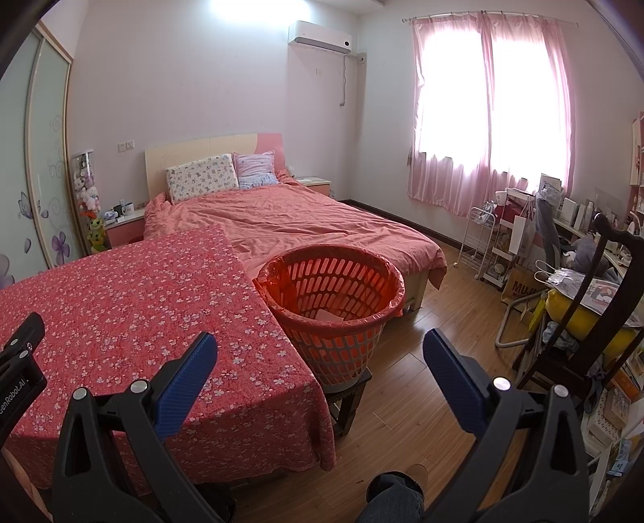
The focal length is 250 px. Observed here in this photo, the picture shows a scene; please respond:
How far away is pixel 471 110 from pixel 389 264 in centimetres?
211.2

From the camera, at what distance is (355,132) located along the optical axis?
2.88 metres

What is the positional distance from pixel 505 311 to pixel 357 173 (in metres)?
2.41

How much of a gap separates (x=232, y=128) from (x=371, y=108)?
1663 millimetres

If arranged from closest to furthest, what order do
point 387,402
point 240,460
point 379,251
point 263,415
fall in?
1. point 263,415
2. point 240,460
3. point 387,402
4. point 379,251

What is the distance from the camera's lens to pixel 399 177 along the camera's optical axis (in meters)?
2.58

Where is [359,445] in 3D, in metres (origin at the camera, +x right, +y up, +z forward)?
(0.134, -0.645, 0.699)

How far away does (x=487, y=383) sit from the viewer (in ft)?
0.21

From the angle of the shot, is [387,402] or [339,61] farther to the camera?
[339,61]

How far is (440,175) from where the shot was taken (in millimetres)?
2110

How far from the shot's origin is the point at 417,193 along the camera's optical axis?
240.4 centimetres

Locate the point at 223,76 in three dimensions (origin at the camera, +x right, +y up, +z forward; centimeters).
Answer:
(-95.3, 181.1, 175.4)

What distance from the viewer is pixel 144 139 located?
161.5cm

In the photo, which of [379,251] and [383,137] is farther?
[383,137]

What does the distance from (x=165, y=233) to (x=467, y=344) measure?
1.81 m

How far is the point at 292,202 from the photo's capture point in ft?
5.79

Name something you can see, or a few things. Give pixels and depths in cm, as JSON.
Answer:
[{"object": "orange basket", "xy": [334, 306], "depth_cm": 61.0}]

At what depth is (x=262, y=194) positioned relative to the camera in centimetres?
195.5
